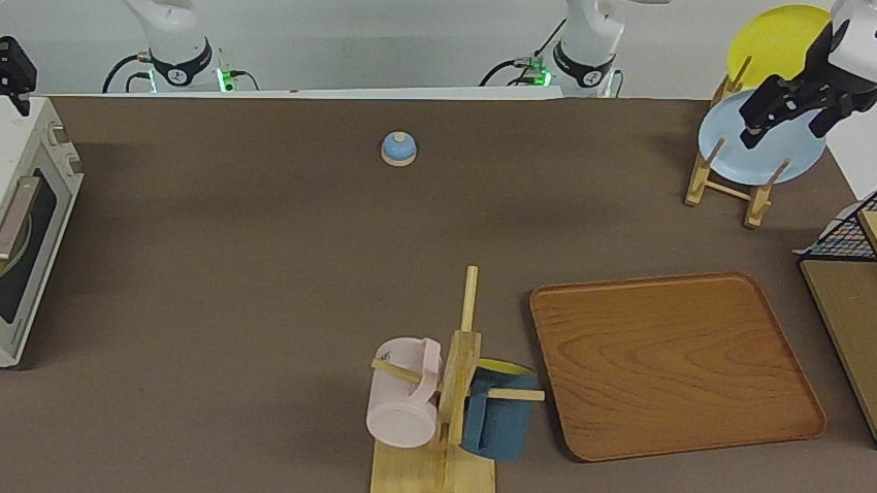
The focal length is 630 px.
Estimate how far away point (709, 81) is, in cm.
204.8
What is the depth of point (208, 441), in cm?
85.8
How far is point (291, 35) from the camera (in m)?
1.866
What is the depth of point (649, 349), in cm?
94.1
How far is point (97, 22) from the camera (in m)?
1.804
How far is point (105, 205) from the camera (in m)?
1.080
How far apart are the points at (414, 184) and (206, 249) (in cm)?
37.3
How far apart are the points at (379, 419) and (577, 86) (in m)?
0.903
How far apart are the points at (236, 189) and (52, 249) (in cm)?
30.3
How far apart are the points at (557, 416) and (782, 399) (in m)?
0.328
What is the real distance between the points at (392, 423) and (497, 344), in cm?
30.0
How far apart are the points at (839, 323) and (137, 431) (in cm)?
104.0
